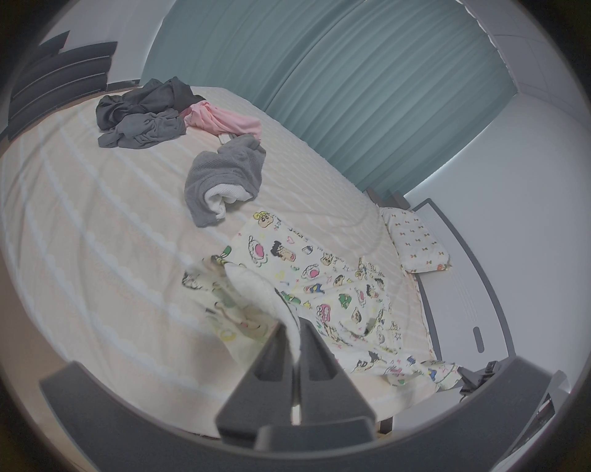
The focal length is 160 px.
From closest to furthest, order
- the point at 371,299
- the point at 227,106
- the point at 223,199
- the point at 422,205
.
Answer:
the point at 223,199 < the point at 371,299 < the point at 227,106 < the point at 422,205

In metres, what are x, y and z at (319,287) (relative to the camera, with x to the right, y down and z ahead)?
(0.056, 0.118, 0.350)

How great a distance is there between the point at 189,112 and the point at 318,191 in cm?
57.8

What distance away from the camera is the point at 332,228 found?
0.56 meters

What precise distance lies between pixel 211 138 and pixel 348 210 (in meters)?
0.69

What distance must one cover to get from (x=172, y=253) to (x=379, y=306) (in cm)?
55.2

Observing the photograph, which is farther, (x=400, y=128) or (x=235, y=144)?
(x=400, y=128)

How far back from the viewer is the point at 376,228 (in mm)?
917

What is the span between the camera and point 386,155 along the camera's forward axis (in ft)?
4.34

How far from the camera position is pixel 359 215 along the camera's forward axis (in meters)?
0.87

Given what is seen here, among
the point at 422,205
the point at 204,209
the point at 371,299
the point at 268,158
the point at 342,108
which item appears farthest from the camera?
the point at 422,205

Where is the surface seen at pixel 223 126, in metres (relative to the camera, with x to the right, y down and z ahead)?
(-0.231, -0.353, 0.428)

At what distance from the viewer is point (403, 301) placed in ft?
2.02

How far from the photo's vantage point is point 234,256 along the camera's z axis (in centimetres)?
27.8

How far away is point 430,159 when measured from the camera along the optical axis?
1231 mm

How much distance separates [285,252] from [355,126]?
1.43 m

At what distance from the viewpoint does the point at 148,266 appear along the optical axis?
0.583 ft

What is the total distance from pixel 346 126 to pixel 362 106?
0.733ft

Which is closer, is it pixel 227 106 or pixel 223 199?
pixel 223 199

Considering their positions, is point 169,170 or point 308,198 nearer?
point 169,170

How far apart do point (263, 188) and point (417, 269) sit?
3.401ft

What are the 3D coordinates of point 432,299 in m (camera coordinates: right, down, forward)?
(0.943, 0.439, 0.832)

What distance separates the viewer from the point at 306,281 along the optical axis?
345 mm
